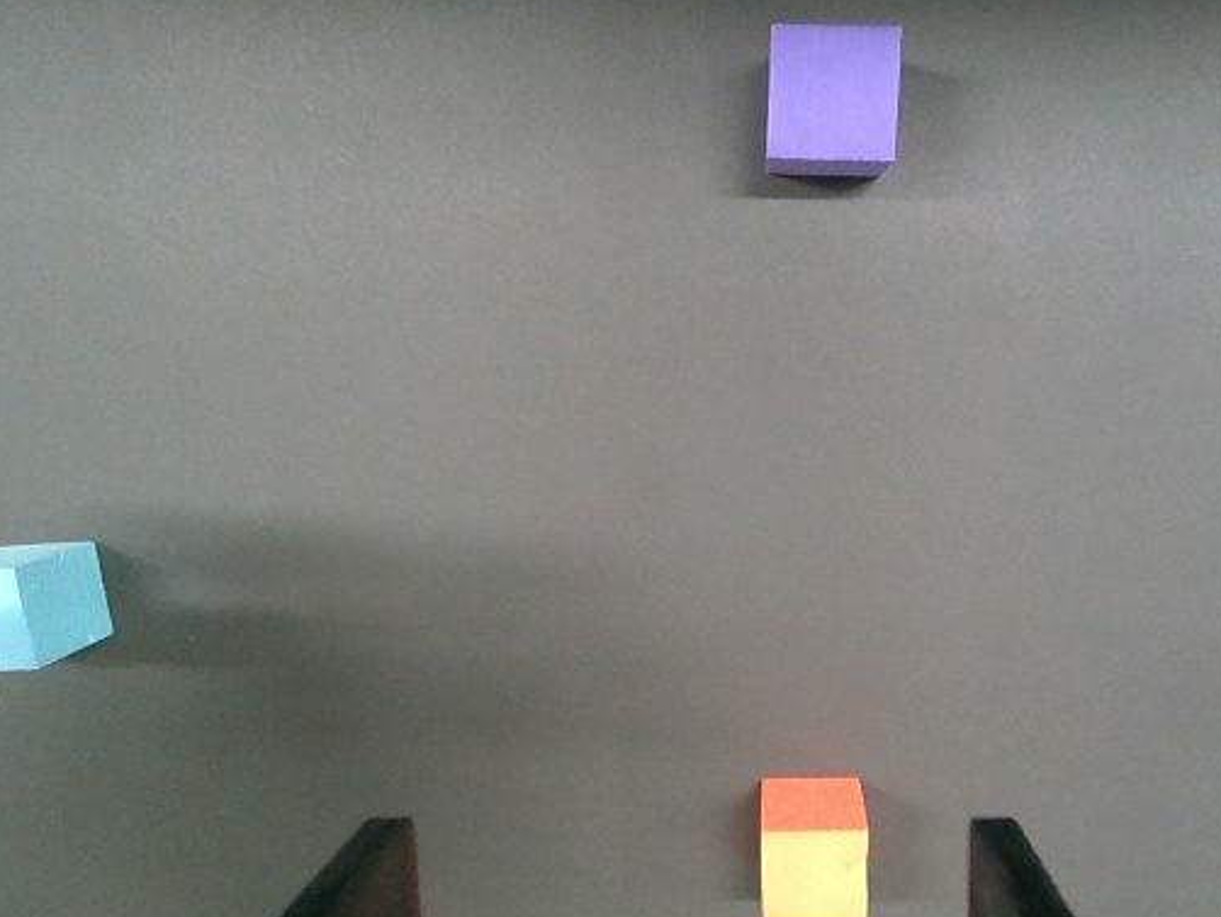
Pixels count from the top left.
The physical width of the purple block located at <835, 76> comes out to 0.061m.
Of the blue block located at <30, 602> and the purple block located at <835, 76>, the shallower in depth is the purple block.
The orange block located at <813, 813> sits 0.546m from the camera.
